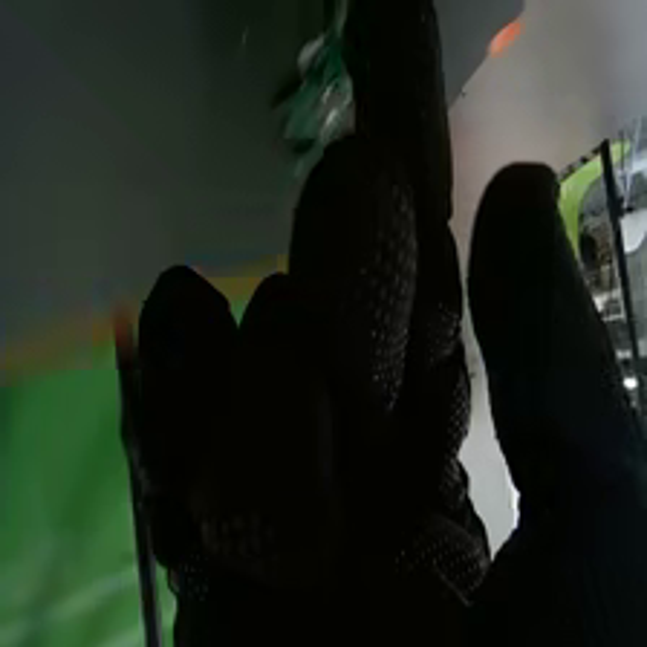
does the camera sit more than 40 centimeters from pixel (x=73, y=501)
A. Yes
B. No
A.

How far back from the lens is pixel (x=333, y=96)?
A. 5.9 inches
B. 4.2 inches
A.

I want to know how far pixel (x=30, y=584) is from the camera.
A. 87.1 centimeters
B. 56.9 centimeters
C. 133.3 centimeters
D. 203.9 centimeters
A.

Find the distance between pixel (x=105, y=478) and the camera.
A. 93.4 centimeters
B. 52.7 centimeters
A.

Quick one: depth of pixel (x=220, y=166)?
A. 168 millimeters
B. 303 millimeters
A.

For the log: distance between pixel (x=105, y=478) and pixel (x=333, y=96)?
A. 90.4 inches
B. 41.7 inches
B.

